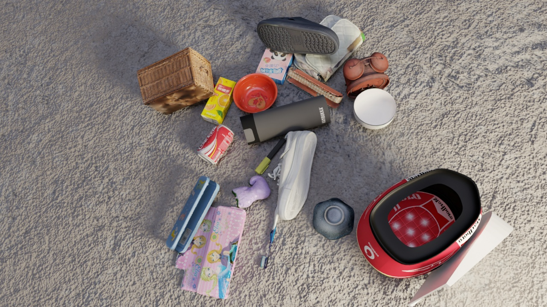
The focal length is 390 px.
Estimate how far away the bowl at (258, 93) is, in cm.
114.7
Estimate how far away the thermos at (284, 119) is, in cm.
108.9
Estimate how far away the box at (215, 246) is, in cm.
101.9
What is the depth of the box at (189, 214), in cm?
103.1
